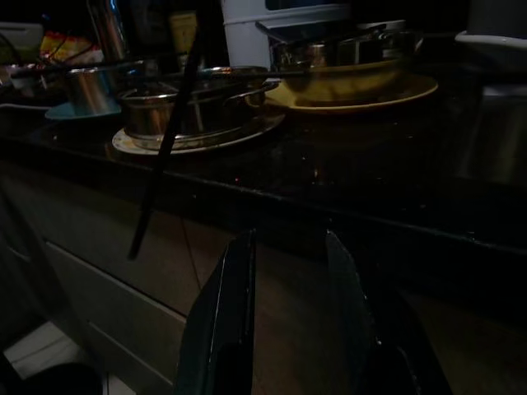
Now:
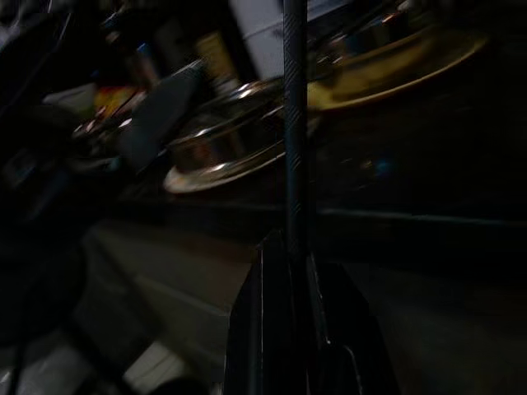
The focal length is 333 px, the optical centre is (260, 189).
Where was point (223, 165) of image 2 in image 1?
[179, 137]
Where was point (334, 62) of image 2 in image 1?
[311, 67]
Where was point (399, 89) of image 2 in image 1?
[361, 108]
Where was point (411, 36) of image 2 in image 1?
[381, 63]
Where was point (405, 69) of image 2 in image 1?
[369, 91]
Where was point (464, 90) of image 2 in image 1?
[415, 122]
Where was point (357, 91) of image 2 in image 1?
[323, 101]
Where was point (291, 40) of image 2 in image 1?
moved
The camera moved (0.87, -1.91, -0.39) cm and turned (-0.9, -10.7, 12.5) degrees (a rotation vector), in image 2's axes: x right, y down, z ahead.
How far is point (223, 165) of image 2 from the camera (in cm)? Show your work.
In image 1: (179, 137)
Lens distortion: small
With the camera's turn undone = (179, 137) rotated by (0.9, 10.7, -12.5) degrees = (233, 145)
Shift in y = 145 - 165 = -20 px
Pixels from centre = 145 - 189 = -44 px
Depth = (focal length * move down - pixels from centre * move ahead) / shift = (333 * (-1.91) - (-44) * (-0.39)) / (-20) = (-636.03 - 17.16) / (-20) = -653.19 / (-20) = 32.7 cm
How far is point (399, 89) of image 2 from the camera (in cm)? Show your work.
In image 1: (361, 108)
Lens distortion: small
With the camera's turn undone = (361, 108) rotated by (0.9, 10.7, -12.5) degrees = (411, 68)
Shift in y = 68 - 89 = -21 px
Pixels from centre = 68 - 189 = -121 px
Depth = (focal length * move down - pixels from centre * move ahead) / shift = (333 * (-1.91) - (-121) * (-0.39)) / (-21) = (-636.03 - 47.19) / (-21) = -683.22 / (-21) = 32.5 cm
